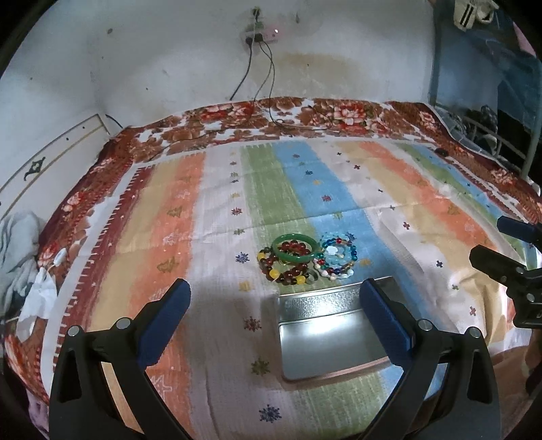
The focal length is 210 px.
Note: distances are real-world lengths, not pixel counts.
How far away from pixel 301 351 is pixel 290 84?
115.2 cm

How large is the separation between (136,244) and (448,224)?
2.244ft

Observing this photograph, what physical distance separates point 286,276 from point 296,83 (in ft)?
3.445

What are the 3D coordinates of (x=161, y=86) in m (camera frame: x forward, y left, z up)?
(0.819, 0.609, 0.735)

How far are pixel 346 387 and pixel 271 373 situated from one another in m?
0.088

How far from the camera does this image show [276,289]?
28.6 cm

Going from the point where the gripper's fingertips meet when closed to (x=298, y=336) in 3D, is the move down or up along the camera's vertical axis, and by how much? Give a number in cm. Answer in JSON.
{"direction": "down", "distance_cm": 10.4}

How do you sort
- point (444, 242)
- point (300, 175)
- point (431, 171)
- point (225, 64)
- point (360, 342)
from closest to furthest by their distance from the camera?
1. point (360, 342)
2. point (444, 242)
3. point (300, 175)
4. point (431, 171)
5. point (225, 64)

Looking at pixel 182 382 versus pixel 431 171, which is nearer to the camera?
pixel 182 382

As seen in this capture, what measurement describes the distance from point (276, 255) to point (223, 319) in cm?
12.5

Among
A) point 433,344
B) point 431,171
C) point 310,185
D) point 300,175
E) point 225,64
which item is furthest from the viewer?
point 225,64

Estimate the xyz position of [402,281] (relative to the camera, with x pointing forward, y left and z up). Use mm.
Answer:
(271, -199, -91)

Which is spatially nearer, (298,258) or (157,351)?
(157,351)

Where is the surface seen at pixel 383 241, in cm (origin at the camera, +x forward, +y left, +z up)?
(34.2, -19.9, -3.2)

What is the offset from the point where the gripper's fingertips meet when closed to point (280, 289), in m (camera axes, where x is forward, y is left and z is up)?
(0.156, -0.009, -0.059)

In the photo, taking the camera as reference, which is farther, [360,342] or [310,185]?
[310,185]

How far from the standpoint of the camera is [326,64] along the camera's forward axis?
2.842ft

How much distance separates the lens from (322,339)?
222 millimetres

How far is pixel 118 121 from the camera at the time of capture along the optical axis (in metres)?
0.863

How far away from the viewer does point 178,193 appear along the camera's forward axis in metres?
0.475

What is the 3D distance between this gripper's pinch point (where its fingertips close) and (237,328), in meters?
0.152

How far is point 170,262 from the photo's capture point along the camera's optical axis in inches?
12.60

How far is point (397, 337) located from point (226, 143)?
75.9 centimetres

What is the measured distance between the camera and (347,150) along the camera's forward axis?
641 mm

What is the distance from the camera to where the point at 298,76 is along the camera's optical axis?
909 millimetres

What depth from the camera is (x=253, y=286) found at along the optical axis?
28.7 centimetres

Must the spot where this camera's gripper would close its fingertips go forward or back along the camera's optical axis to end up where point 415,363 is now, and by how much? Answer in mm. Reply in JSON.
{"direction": "back", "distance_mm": 85}
